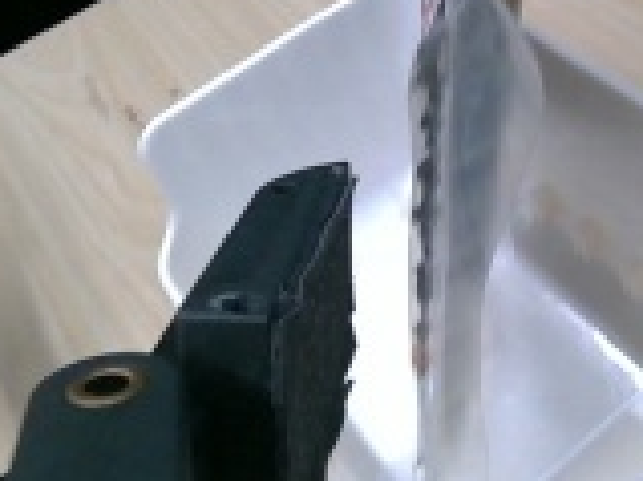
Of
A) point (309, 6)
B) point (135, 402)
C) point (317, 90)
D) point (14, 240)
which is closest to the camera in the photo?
point (135, 402)

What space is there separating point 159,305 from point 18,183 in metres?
0.127

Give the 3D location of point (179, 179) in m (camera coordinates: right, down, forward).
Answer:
(-0.048, -0.022, 0.314)

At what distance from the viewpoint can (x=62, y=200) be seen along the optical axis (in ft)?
1.443

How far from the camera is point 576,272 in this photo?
31.5cm

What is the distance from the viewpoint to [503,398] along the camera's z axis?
303 mm

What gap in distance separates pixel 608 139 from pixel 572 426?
0.318ft

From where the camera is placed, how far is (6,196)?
0.456 meters

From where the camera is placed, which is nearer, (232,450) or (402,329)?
(232,450)

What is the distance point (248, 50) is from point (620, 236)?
249mm

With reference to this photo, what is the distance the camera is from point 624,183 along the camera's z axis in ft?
0.893

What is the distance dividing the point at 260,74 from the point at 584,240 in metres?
0.129

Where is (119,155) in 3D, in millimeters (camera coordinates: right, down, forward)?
(-97, -43, 449)

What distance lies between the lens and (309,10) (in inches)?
18.79

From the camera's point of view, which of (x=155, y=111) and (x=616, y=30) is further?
(x=155, y=111)

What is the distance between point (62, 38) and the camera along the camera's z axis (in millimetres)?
531

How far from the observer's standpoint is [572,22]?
1.336ft
